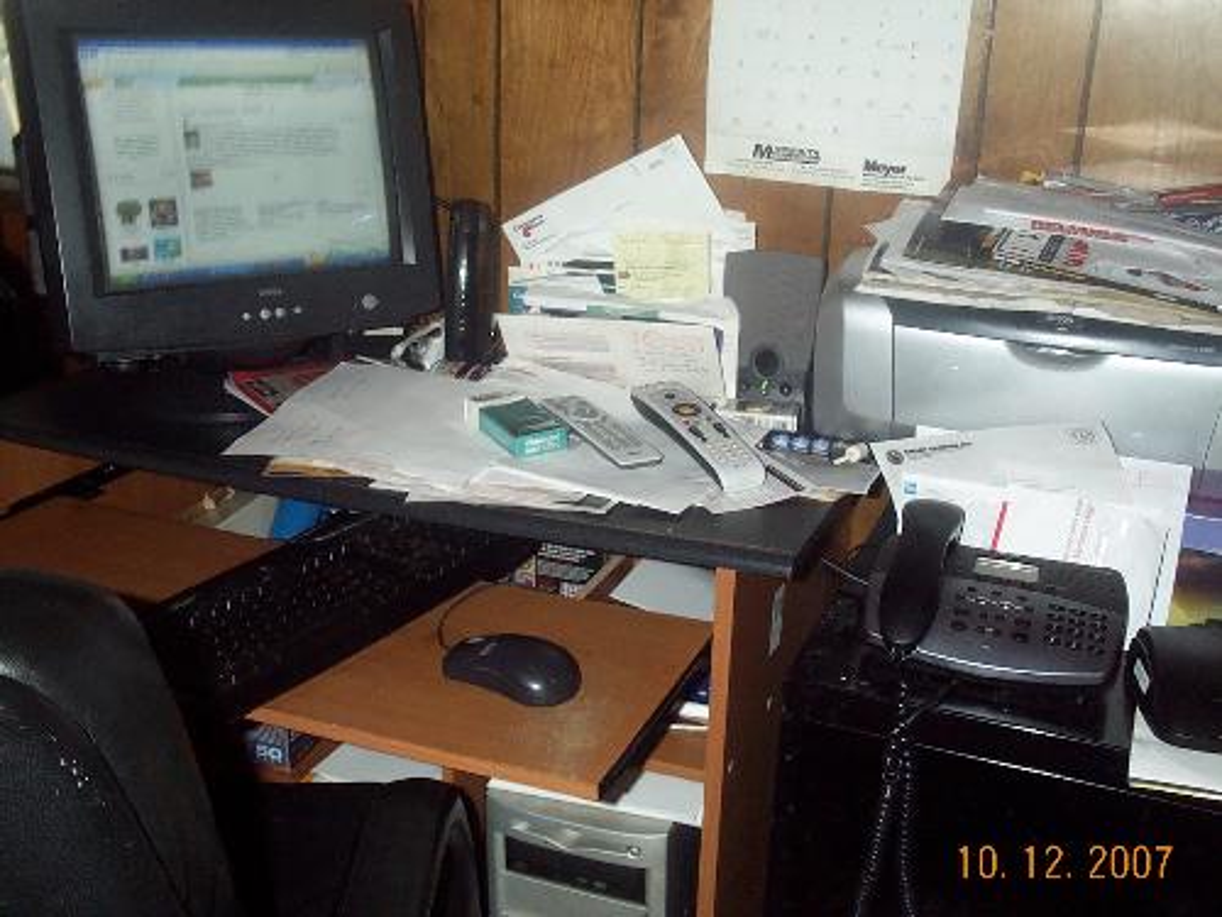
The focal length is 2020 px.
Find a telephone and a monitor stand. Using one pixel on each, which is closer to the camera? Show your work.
Telephone: at (993, 607), depth ≈ 163.7 cm
Monitor stand: at (172, 394), depth ≈ 197.1 cm
Compare the depths: 163.7 < 197.1
Answer: telephone
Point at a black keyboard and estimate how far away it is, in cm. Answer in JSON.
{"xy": [311, 605], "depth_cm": 184.7}
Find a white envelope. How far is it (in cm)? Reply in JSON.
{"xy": [621, 201], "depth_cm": 213.8}
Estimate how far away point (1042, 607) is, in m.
1.633
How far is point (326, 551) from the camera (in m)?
1.902
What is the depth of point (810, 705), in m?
1.644
